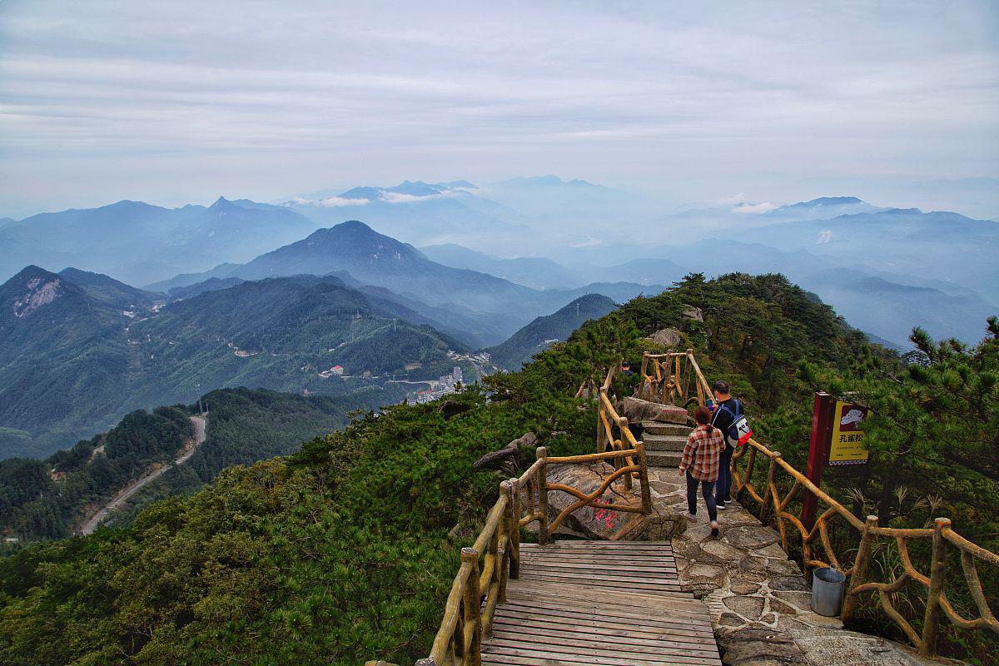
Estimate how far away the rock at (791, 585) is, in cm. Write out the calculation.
Edges: (768, 584), (808, 586)
Physical size: about 41.8 cm
Apparent size = sqrt((808 - 768)^2 + (586 - 584)^2) = 40 px
Focal length: about 540 px
Depth = focal length * physical size / apparent size = 540 * 41.8 / 40 = 564.3 cm
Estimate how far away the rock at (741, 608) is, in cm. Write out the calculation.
Edges: (723, 602), (763, 608)
Physical size: about 39.5 cm
Apparent size = sqrt((763 - 723)^2 + (608 - 602)^2) = 40 px
Depth = focal length * physical size / apparent size = 540 * 39.5 / 40 = 533.2 cm
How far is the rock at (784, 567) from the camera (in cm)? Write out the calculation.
Edges: (766, 567), (801, 570)
Physical size: about 38.4 cm
Apparent size = sqrt((801 - 766)^2 + (570 - 567)^2) = 35 px
Depth = focal length * physical size / apparent size = 540 * 38.4 / 35 = 592.5 cm
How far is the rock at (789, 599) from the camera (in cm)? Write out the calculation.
Edges: (772, 593), (810, 594)
Physical size: about 37.9 cm
Apparent size = sqrt((810 - 772)^2 + (594 - 593)^2) = 38 px
Depth = focal length * physical size / apparent size = 540 * 37.9 / 38 = 538.6 cm
